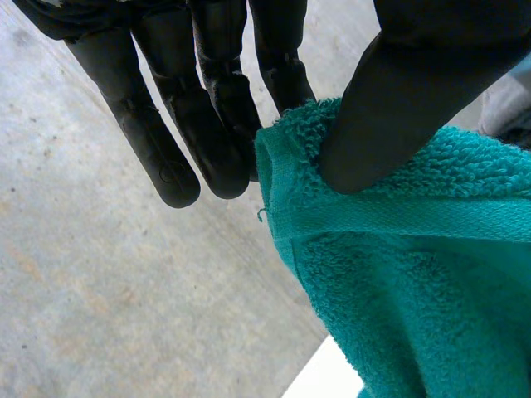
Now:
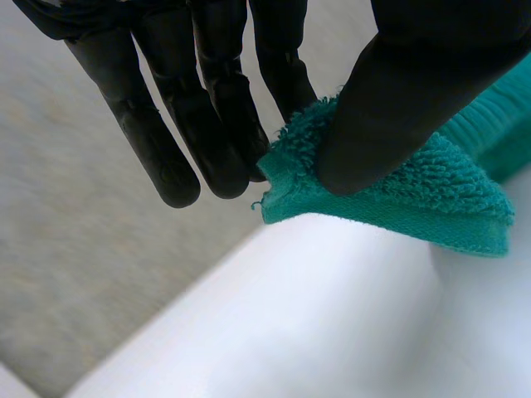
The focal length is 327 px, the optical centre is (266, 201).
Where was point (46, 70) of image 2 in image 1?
[119, 264]
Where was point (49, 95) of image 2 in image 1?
[122, 284]
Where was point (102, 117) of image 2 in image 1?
[163, 291]
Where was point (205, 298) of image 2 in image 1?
out of view
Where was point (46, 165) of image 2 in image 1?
[123, 342]
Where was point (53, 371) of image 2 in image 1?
out of view
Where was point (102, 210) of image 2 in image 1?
[169, 373]
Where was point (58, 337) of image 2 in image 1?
out of view
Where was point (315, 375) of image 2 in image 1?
out of view
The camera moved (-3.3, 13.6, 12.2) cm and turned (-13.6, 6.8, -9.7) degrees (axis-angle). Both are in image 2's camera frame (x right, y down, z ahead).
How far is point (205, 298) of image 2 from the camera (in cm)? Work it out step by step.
Match in image 1: out of view, so can't triangulate
Depth by eye ≈ 56.9 cm
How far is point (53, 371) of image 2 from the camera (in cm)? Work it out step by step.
Match in image 1: out of view, so can't triangulate
Depth by eye ≈ 56.7 cm
